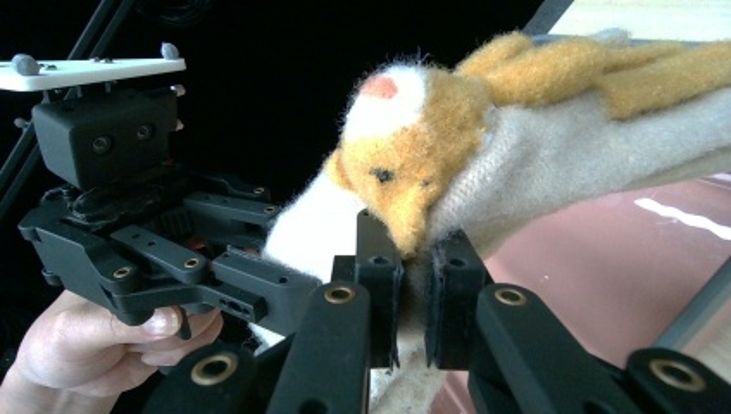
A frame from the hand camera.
<question>In terms of distance from the camera, does the spot at [168, 213] exceed the spot at [604, 154]?</question>
<answer>Yes</answer>
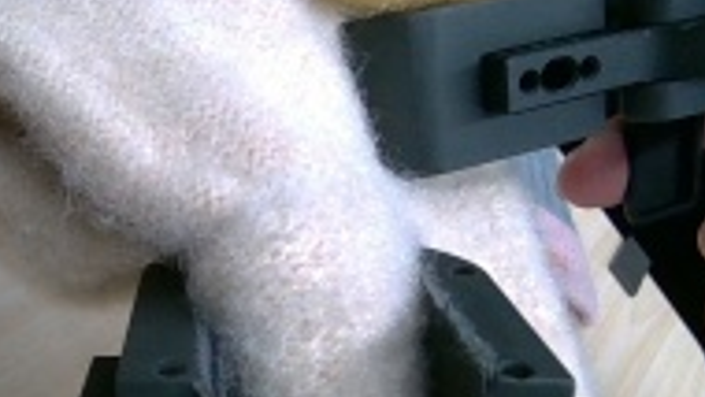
<question>In terms of distance from the camera, does the spot at [658, 354] exceed the spot at [139, 12]?</question>
<answer>Yes</answer>
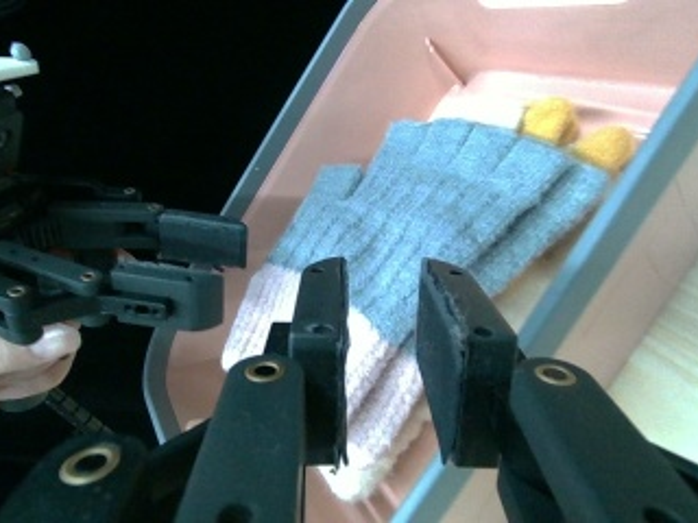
<question>In terms of distance from the camera, does the spot at [16, 140] exceed the spot at [664, 493]?</question>
<answer>Yes</answer>
